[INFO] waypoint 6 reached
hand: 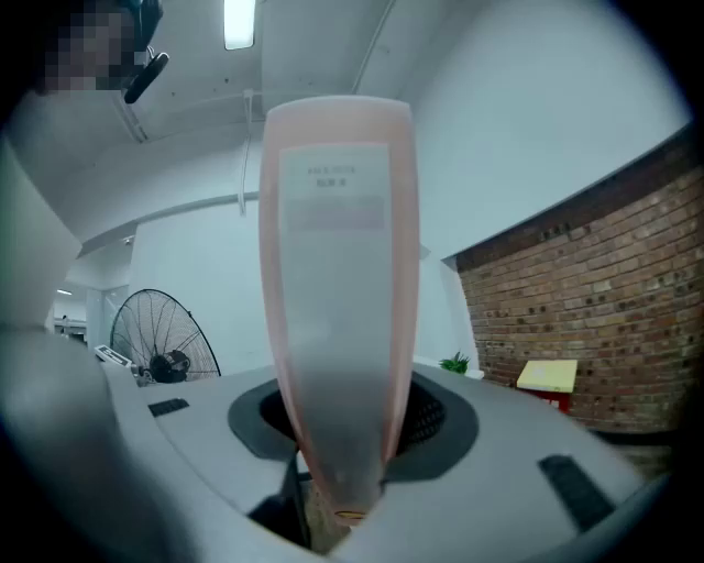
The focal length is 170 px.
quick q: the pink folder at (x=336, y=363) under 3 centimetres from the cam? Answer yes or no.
No
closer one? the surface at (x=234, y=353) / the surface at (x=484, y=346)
The surface at (x=234, y=353), by the look of it.
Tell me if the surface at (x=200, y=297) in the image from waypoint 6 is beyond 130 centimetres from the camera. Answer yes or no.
No
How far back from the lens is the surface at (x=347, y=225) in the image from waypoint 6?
Looks like 5.0 centimetres.
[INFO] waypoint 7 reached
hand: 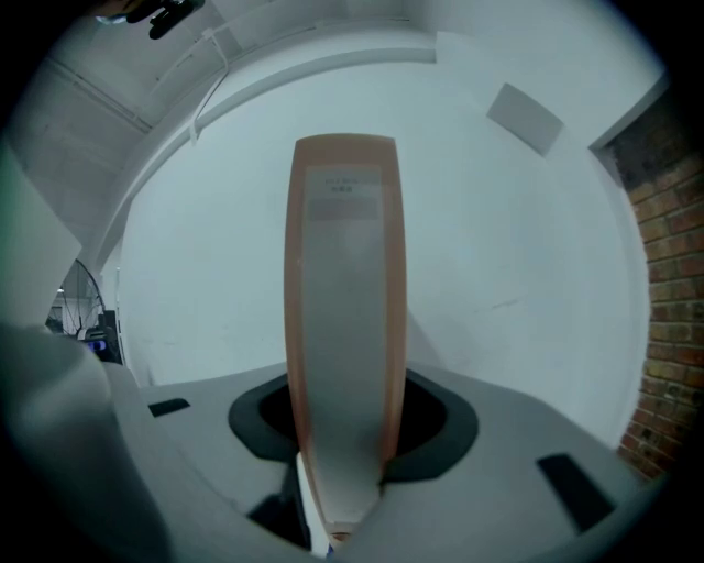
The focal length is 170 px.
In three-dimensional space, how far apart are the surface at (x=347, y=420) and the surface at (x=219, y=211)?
roughly 58.8 centimetres
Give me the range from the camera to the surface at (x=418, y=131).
Close to 33.3 centimetres.
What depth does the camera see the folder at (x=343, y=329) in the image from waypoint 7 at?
The folder at (x=343, y=329) in the image from waypoint 7 sits about 5.9 centimetres away.
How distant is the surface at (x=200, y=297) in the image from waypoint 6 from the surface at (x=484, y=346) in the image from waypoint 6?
Best guess: 201.8 centimetres.
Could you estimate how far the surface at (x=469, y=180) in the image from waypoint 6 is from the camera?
It's roughly 86.7 centimetres from the lens.
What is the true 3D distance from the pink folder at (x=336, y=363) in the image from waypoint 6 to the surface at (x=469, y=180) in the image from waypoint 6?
Around 130.4 centimetres.
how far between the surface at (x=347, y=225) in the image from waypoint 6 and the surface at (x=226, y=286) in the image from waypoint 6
It comes to 115.0 centimetres.
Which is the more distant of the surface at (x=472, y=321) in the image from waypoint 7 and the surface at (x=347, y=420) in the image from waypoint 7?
My answer is the surface at (x=472, y=321) in the image from waypoint 7.
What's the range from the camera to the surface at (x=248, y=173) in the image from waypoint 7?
39.8 centimetres from the camera.
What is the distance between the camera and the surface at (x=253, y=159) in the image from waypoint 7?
The surface at (x=253, y=159) in the image from waypoint 7 sits about 40.1 centimetres away.
